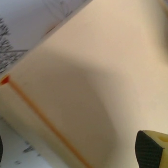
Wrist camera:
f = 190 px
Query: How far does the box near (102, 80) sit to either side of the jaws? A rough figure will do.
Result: right by 2 centimetres
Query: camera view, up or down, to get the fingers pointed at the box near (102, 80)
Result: up
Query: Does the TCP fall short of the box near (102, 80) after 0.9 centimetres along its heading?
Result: yep
